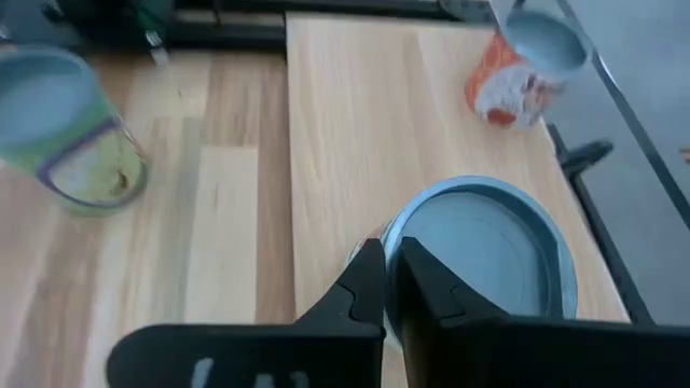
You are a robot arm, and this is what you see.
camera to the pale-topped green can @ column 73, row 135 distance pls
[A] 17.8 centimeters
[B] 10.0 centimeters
[A] 17.8 centimeters
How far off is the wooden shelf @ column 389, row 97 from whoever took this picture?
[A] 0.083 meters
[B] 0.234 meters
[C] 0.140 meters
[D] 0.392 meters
[B] 0.234 meters
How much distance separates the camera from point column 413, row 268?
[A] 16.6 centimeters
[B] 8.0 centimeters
[B] 8.0 centimeters
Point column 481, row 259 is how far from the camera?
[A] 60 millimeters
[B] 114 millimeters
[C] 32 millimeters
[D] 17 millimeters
[B] 114 millimeters
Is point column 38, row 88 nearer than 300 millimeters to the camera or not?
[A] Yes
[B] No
[A] Yes
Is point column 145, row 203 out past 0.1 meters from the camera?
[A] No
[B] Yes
[B] Yes
